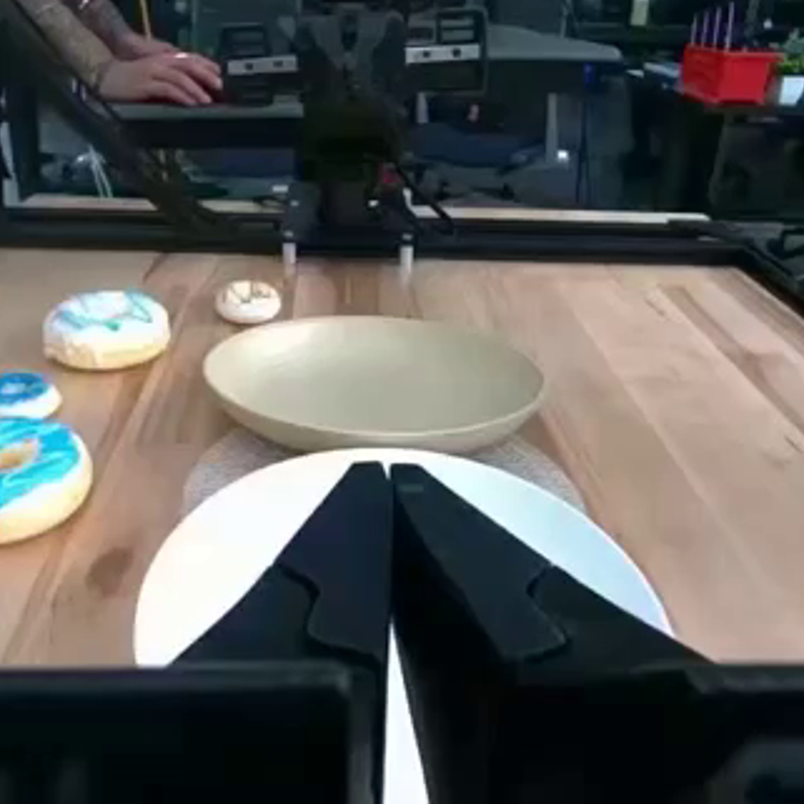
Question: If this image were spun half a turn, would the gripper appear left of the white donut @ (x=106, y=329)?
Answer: Yes.

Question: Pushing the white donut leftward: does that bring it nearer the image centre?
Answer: No.

